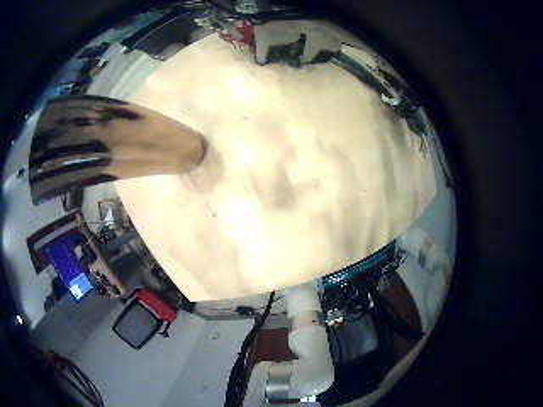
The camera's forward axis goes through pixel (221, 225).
How far does the camera sit from point column 177, row 248, in cm? 37.0
Tell me how far into the scene point column 233, row 341 sits, measured from the camera. [cm] 113.5
Report the depth value at point column 251, row 116. [cm] 19.3
Range to point column 173, row 246, in cm? 37.2
Determine whether point column 328, row 231 or point column 328, row 155 is closer to the camera. point column 328, row 155
What's the range from the camera to point column 328, row 221, in cm? 22.1
How far is point column 328, row 221 away from point column 233, row 341, in cm? 163.9
